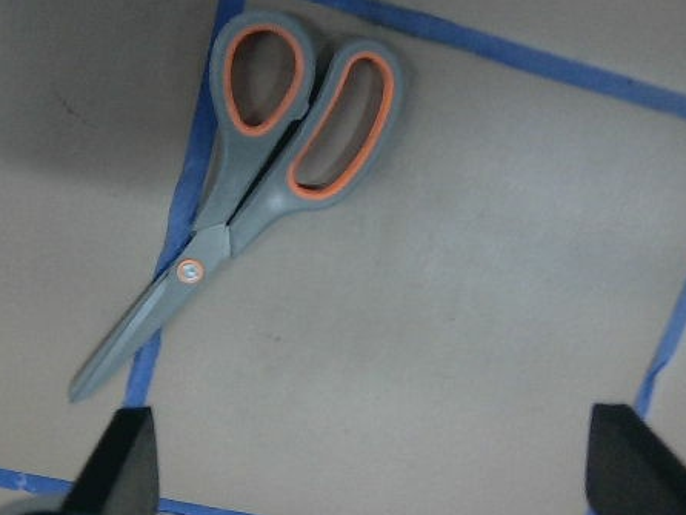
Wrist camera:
how far is point <108, 137> from point <20, 274> in real life
I need it in meters.
Answer:
Close to 0.070 m.
Point <108, 137> is how far from the camera? I need it in meters.
Answer:
Point <108, 137> sits about 0.289 m away.
What is the direct line distance between point <483, 343> and point <331, 391>? I need it in meters.
Answer:
~0.075 m
Between point <62, 159> and point <293, 231>, how far is it? I need it in meters.
Answer:
About 0.100 m.
How far away does point <20, 274> sit from the point where this was shot? I need it in meters.
Answer:
0.301 m from the camera.
Depth of point <520, 99> from the viewer? I need it in meters.
Answer:
Somewhere near 0.305 m.
Estimate depth: point <483, 343>. I need it in meters.
Answer:
It's roughly 0.340 m from the lens.
